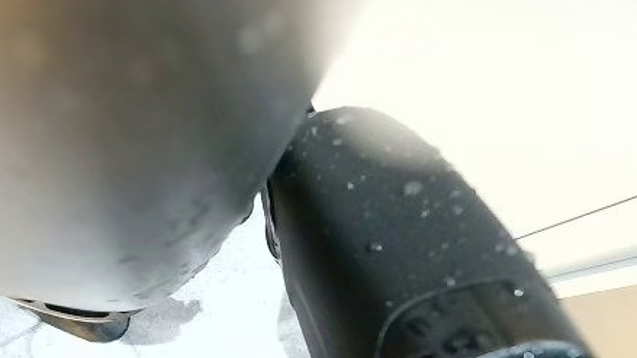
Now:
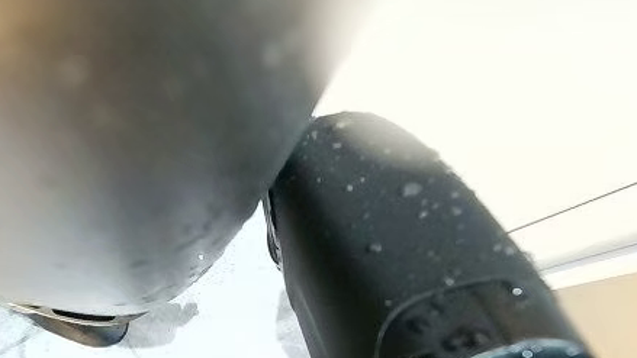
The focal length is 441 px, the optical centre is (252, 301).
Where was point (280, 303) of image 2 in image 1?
[282, 303]
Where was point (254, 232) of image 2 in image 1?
[258, 232]
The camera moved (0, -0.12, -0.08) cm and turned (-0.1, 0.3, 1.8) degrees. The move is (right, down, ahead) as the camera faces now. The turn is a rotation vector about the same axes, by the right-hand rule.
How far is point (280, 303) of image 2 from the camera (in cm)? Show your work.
Same point in image 1: (282, 303)
Lens distortion: small
Corrected for the turn = (282, 303) rotated by (0.1, -0.3, -1.8) degrees = (280, 301)
Parallax in y = 301 - 303 = -2 px, too small to triangulate
Depth: about 70.0 cm
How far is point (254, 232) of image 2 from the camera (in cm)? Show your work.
Same point in image 1: (258, 232)
Lens distortion: small
Corrected for the turn = (258, 232) rotated by (0.1, -0.3, -1.8) degrees = (254, 231)
Parallax in y = 231 - 232 = -1 px, too small to triangulate
Depth: about 70.1 cm
